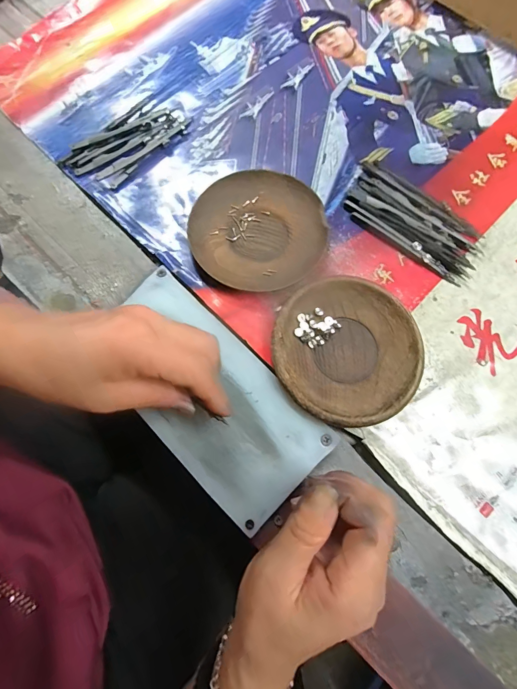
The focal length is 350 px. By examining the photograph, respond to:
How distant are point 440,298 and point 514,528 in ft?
0.571

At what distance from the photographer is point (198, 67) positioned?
36.3 centimetres

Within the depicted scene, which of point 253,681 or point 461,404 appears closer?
point 253,681

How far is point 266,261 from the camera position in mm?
299

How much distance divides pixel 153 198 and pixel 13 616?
1.122ft

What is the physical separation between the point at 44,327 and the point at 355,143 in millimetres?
314

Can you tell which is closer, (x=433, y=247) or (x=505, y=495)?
(x=505, y=495)

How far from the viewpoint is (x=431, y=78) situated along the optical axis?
35.3cm

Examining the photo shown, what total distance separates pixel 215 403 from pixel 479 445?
0.197m

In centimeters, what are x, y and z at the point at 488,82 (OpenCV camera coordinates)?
(23.1, -26.3, 34.9)

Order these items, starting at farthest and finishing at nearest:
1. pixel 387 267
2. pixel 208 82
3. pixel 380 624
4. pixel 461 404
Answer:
pixel 208 82 → pixel 387 267 → pixel 461 404 → pixel 380 624

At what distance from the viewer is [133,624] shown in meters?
0.356

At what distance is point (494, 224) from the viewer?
1.005ft

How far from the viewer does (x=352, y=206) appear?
0.310 metres

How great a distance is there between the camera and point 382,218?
0.304 m

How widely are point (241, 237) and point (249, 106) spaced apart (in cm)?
15.0

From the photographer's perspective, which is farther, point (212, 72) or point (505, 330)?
point (212, 72)

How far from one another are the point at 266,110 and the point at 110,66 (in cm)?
18.0

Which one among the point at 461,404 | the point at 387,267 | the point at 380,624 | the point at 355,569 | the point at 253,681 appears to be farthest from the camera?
the point at 387,267

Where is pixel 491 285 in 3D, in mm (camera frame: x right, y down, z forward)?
(195, -49, 292)

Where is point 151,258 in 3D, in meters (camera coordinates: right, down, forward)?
(-0.094, -0.076, 0.307)

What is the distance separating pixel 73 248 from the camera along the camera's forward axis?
12.34 inches

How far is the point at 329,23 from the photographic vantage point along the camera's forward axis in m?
0.371
